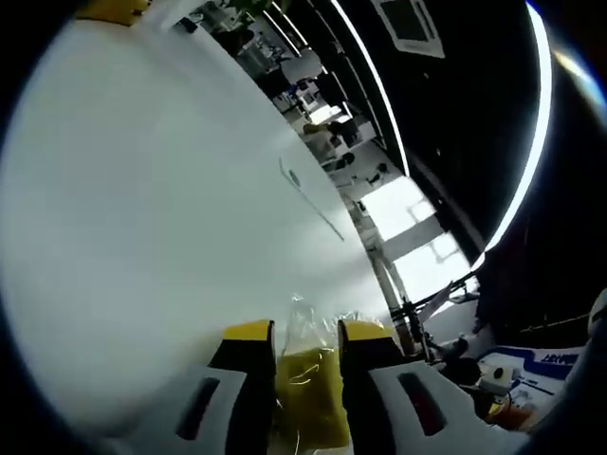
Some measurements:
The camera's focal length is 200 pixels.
> For this image, determine the depth of the spot at (418, 171). I need it in centimetres. A rough figure will do.
487
> Depth estimate for the spot at (420, 227), please. I need it in centimetres. A rough figure will do.
471
> How far into the scene is the spot at (391, 154), counting from the camera in centimetres? A rough figure will do.
606
